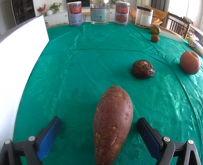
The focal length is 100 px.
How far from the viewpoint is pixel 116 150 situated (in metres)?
0.068

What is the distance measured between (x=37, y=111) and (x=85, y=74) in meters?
0.098

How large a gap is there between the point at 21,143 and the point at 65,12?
2.829 m

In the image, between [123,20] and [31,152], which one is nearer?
[31,152]

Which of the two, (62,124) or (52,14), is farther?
(52,14)

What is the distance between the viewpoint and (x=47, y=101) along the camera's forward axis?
0.418 ft

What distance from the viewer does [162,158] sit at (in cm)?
4.2

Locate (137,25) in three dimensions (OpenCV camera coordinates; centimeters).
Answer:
(18.5, -29.3, 41.1)

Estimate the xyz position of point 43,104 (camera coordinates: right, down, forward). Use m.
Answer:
(-0.086, 0.031, 0.124)

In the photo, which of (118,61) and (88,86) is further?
(118,61)

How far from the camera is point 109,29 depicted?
334mm

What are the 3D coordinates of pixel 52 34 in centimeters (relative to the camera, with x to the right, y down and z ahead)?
(-19.5, -20.1, 32.4)

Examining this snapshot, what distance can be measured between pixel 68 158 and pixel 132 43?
0.979 ft

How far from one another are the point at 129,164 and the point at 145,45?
0.966 ft

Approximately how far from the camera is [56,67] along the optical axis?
179 millimetres

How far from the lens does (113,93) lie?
0.334 ft

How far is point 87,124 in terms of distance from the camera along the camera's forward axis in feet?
0.358

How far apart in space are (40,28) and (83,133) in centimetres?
28.2

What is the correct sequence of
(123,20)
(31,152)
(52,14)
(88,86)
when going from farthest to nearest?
(52,14), (123,20), (88,86), (31,152)

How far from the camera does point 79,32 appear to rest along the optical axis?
1.022 ft

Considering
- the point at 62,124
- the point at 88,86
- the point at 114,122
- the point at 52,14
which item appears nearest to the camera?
the point at 114,122

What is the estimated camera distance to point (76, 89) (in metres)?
0.144

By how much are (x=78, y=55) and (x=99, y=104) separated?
0.146m
